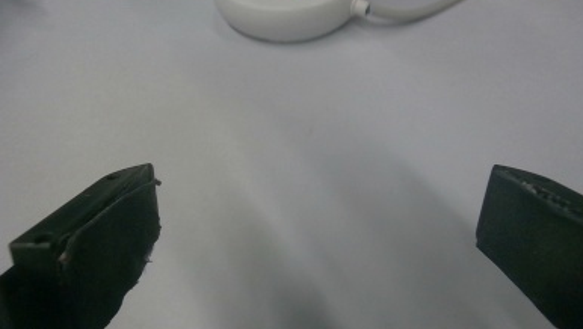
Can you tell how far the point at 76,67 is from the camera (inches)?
around 9.3in

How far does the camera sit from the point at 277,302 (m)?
around 0.147m

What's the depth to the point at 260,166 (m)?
around 0.185m

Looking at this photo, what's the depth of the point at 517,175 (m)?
around 0.079m

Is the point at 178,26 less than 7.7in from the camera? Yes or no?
no

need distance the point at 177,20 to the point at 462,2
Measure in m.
around 0.229m

